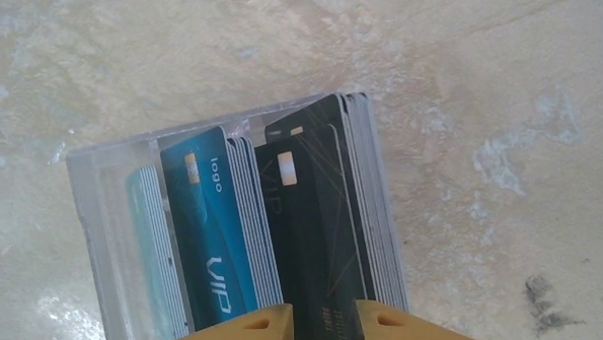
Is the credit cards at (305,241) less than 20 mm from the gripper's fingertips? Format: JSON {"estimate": false}
